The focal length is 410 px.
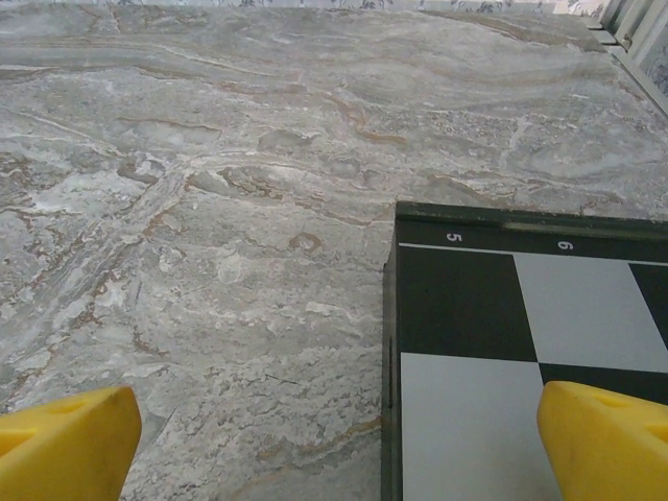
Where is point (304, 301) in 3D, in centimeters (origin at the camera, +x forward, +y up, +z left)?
(17.4, -2.2, 1.4)

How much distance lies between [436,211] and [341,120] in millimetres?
127

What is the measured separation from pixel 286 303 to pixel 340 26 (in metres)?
0.259

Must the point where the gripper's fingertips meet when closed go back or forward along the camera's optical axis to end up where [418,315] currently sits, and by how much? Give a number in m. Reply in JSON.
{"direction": "forward", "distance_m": 0.033}

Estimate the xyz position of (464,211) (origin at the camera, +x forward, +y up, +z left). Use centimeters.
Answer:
(15.1, 1.4, -4.8)

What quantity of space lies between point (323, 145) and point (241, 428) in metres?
0.158

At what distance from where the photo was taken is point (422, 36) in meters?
0.325

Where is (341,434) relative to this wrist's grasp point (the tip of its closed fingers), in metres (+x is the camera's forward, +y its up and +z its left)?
(0.048, -0.029, -0.001)

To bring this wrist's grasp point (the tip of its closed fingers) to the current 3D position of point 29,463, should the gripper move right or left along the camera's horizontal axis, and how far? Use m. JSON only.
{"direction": "left", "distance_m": 0.049}

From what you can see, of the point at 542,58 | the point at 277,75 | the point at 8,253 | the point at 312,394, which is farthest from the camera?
the point at 542,58

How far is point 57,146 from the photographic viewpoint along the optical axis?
0.759 feet

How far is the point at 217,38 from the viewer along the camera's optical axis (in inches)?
12.38

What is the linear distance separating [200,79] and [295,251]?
0.537 ft

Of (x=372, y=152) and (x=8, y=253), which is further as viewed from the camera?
(x=372, y=152)

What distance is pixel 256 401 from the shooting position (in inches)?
5.82

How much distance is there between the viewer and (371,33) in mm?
324

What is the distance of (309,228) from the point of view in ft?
0.652

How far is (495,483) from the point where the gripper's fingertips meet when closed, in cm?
4.4

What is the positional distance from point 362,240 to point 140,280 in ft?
0.333

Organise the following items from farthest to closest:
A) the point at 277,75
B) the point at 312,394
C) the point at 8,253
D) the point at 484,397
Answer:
the point at 277,75 → the point at 8,253 → the point at 312,394 → the point at 484,397

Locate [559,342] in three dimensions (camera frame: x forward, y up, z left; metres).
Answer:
(0.121, -0.028, -0.067)

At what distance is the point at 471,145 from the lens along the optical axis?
0.242 metres

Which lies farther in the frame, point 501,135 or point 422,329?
point 501,135

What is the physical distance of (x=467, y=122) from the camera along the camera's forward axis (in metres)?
0.256

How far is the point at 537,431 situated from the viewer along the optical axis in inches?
4.16

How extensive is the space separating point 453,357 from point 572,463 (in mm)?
41

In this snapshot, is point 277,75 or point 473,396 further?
point 277,75
